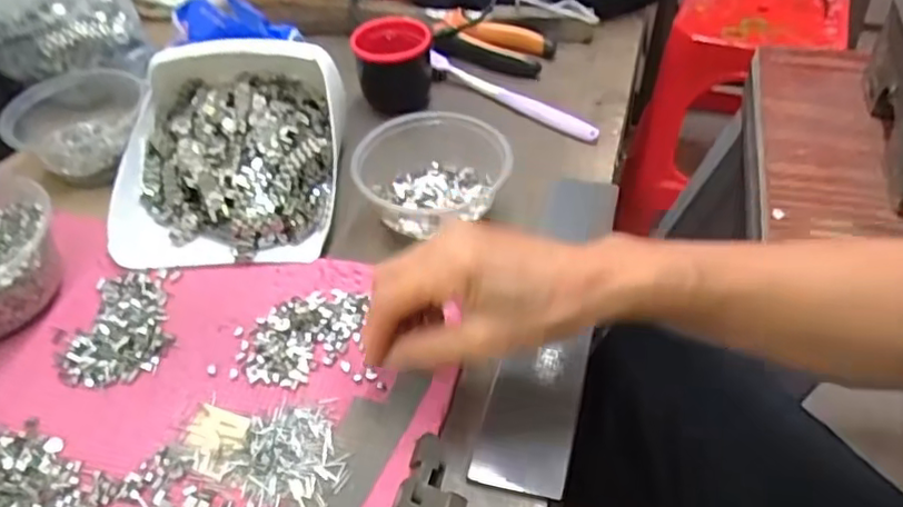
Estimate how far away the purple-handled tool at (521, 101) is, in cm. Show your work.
Opposite edges: (429, 60), (598, 139)
Physical size across the line of sight ≈ 16.0 cm
Apparent size = √((598 − 429)² + (139 − 60)²) = 187 px
Focal length ≈ 690 px
Distance = focal length × physical size ÷ apparent size = 690 × 16.0 ÷ 187 = 59.0 cm
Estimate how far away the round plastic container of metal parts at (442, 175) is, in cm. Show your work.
Opposite edges: (349, 168), (512, 168)
Physical size across the line of sight ≈ 11.5 cm
Apparent size = 512 − 349 = 163 px
Distance = focal length × physical size ÷ apparent size = 690 × 11.5 ÷ 163 = 48.7 cm
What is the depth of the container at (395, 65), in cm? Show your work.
Opposite edges: (390, 15), (390, 115)
Physical size across the line of sight ≈ 8.7 cm
Apparent size = 115 − 15 = 100 px
Distance = focal length × physical size ÷ apparent size = 690 × 8.7 ÷ 100 = 60.0 cm
